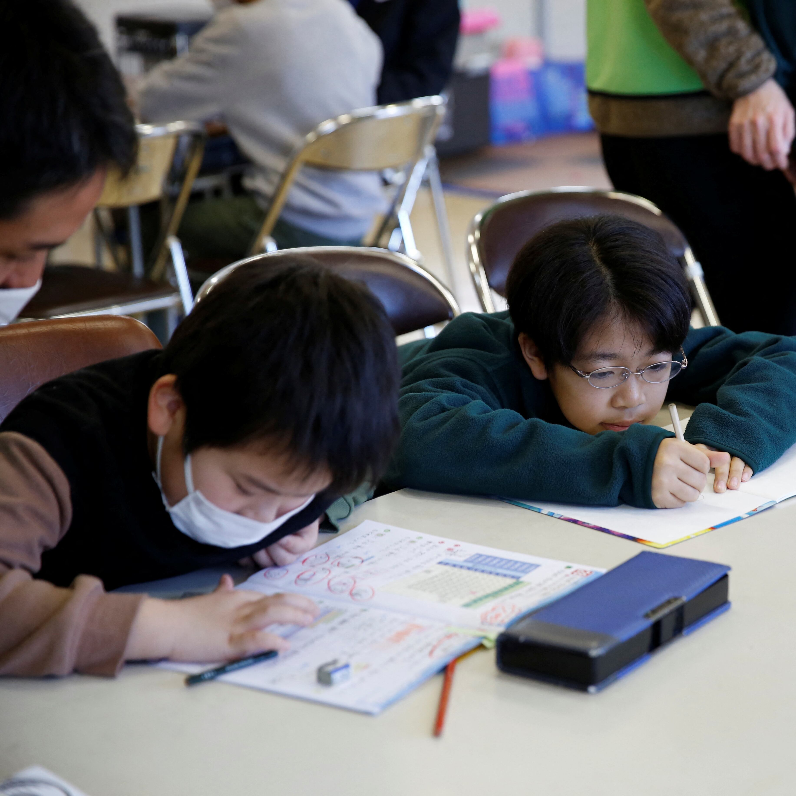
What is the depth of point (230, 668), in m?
2.479
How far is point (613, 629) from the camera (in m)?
2.478
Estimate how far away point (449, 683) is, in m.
2.445
